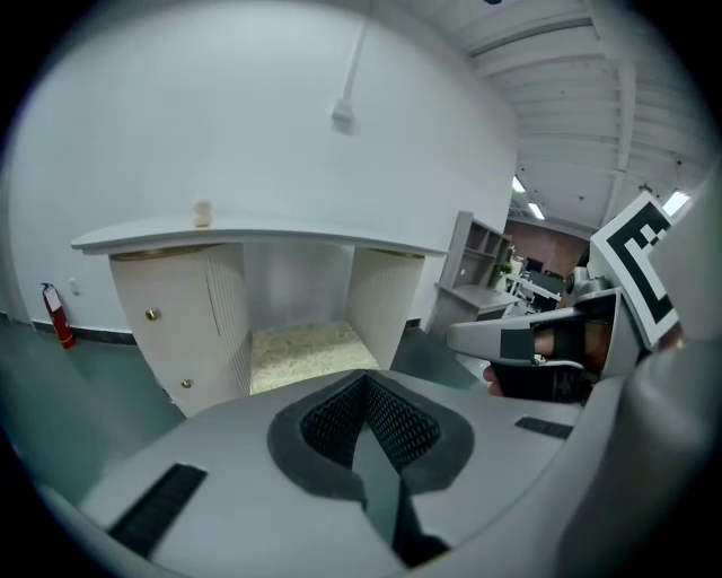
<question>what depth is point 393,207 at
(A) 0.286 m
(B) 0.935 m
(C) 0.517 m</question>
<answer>(B) 0.935 m</answer>
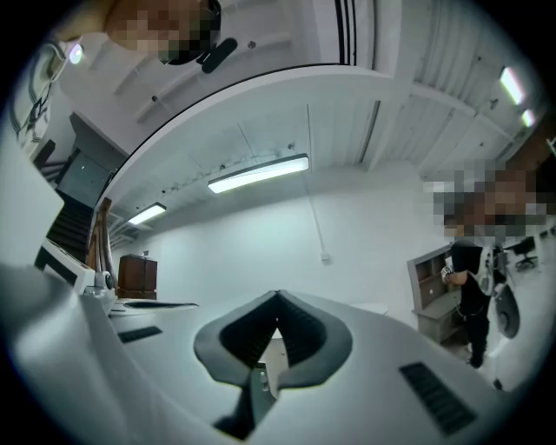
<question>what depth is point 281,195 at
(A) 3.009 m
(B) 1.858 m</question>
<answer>(B) 1.858 m</answer>
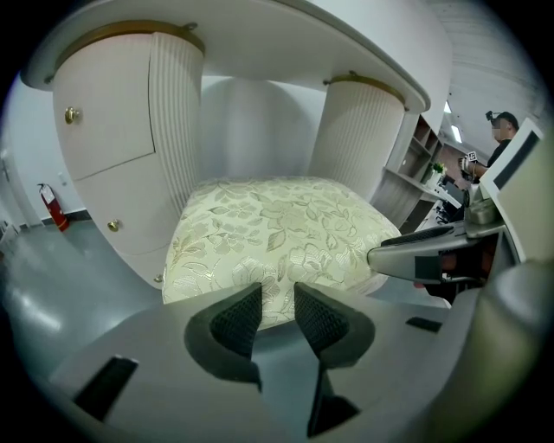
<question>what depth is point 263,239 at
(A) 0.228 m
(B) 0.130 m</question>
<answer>(B) 0.130 m</answer>
